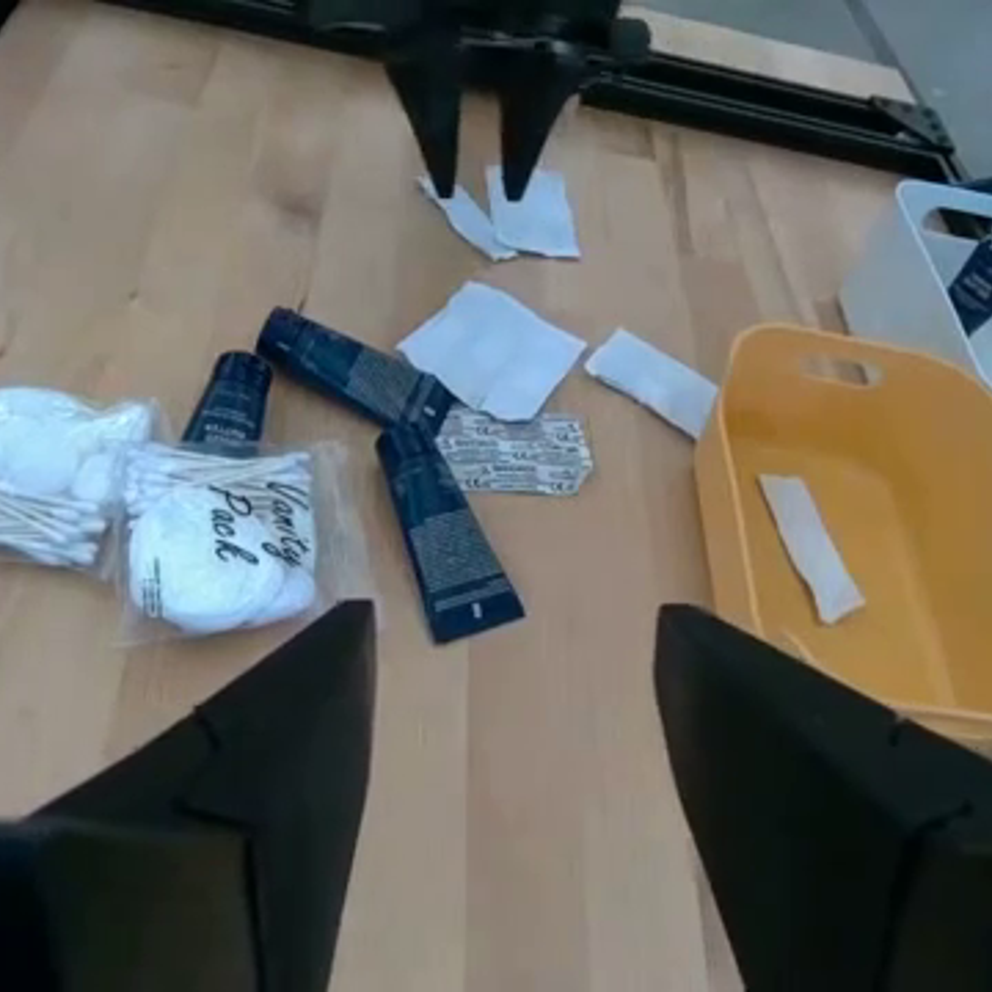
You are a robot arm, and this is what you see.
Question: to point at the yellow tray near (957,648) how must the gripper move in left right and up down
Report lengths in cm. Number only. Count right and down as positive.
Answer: +23.9, +16.9

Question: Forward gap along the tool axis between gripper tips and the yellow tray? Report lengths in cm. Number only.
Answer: 28.2

